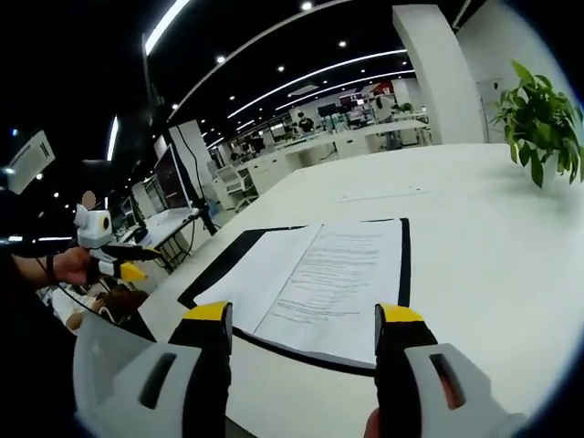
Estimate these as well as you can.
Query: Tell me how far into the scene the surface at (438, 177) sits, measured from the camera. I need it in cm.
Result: It's 48.4 cm away.
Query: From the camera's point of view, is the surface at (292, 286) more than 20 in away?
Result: No
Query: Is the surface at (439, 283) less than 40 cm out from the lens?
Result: Yes
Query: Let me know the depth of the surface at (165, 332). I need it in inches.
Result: I'd estimate 11.6 in.
